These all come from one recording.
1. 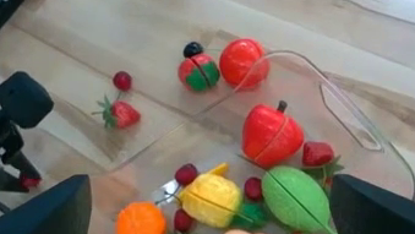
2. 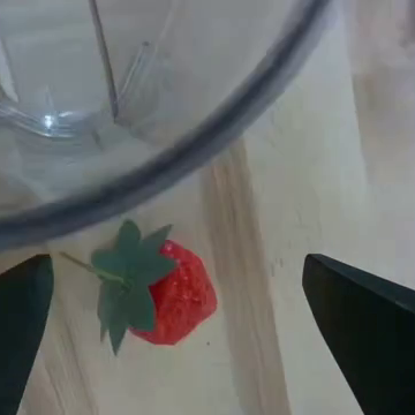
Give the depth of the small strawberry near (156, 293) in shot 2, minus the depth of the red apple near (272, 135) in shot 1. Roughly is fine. -0.25m
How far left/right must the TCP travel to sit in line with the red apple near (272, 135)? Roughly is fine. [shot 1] Right: 0.07m
